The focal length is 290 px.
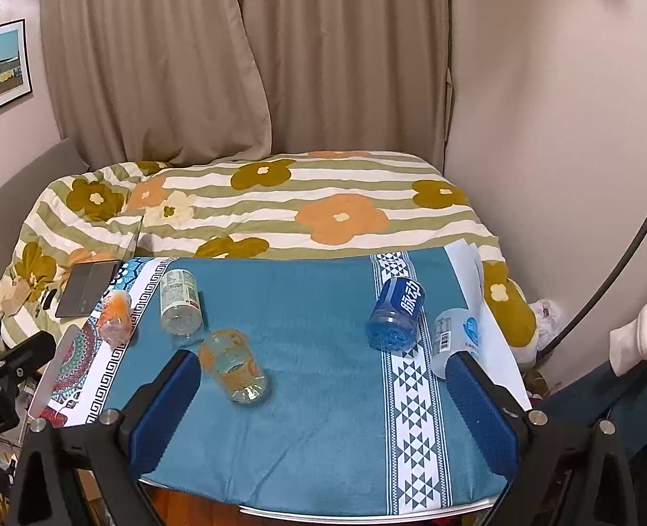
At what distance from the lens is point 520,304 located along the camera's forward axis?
56.3cm

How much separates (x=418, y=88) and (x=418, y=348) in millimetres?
1421

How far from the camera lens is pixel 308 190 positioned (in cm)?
107.8

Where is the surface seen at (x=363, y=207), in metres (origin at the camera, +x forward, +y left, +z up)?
(0.987, -0.137, 0.191)

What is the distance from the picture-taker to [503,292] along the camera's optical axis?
570mm

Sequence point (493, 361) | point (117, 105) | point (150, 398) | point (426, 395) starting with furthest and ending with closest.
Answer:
point (117, 105) → point (426, 395) → point (493, 361) → point (150, 398)

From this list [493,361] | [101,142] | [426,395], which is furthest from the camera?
[101,142]

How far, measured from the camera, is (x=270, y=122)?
124.4 cm

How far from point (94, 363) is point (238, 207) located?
776 mm

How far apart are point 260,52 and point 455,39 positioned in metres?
0.942

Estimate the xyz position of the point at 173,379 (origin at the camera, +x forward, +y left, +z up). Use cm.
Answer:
(8.3, 5.0, -3.9)

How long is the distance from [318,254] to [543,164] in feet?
2.549

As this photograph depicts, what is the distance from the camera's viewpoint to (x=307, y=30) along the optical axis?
3.522 ft

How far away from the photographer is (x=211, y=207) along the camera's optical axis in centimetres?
106.0

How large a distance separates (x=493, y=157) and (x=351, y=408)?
1.104m

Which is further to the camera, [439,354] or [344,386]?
[344,386]

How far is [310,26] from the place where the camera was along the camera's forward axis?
1.060 metres

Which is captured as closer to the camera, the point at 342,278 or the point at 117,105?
the point at 342,278

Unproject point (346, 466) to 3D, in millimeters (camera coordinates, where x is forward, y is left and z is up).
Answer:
(265, -26, -221)

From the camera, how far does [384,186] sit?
1099 mm

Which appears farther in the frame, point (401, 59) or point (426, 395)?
point (401, 59)

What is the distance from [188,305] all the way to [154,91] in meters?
1.445

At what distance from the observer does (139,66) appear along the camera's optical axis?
41.04 inches
